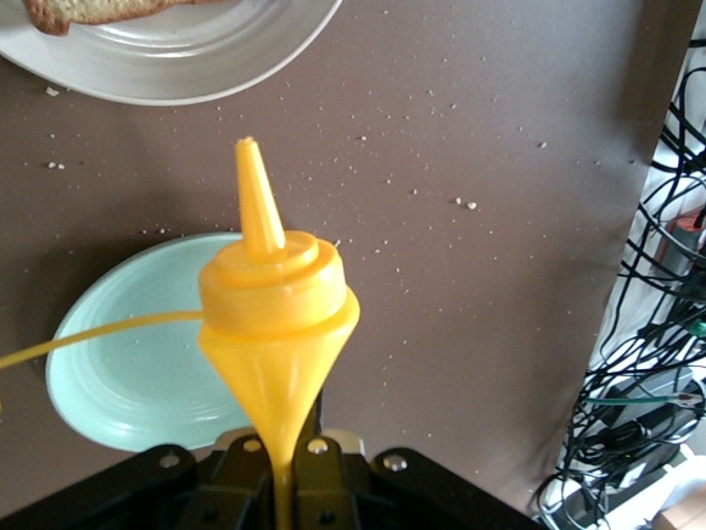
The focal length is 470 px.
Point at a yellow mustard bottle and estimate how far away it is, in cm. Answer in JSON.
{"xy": [280, 305], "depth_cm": 11.9}
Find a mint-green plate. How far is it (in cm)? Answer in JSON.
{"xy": [136, 389], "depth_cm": 34.3}
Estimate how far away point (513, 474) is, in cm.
82.3
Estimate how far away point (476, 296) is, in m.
0.473
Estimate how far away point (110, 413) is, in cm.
33.2
